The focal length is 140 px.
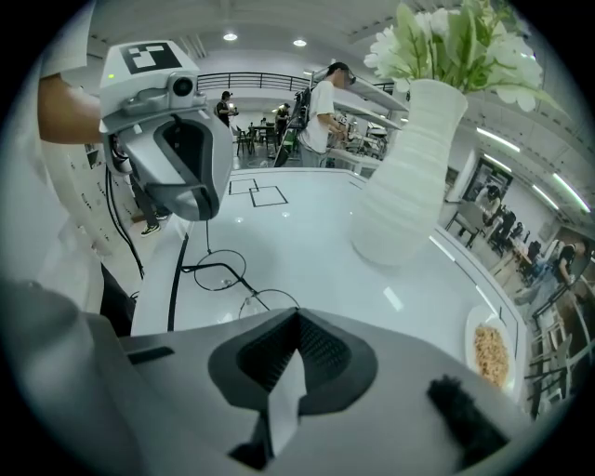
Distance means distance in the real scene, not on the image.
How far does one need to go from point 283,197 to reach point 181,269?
0.728ft

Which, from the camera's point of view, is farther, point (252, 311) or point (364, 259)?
point (364, 259)

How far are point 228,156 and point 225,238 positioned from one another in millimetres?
115

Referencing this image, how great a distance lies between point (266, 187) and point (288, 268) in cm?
24.1

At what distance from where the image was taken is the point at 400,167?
0.10 metres

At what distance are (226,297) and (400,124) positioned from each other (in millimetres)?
3722

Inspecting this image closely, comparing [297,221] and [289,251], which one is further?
[297,221]

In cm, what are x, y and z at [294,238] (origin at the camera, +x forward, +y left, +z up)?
(19.2, 0.9, 0.0)

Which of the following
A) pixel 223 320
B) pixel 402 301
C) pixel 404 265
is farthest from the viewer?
pixel 404 265

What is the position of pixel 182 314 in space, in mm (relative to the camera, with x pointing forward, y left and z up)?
(96, 109, -71)

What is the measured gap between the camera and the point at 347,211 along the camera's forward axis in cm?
26.9

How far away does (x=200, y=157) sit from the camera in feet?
0.26

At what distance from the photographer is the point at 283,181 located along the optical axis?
0.36 meters

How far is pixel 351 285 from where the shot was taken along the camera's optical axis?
0.14m

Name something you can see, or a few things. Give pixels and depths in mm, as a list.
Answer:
- white table (306, 223): 222 mm
- vase (409, 177): 100 mm

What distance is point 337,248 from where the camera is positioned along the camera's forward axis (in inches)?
7.30

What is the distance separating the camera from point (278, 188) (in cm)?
32.2

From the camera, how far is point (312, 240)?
193mm
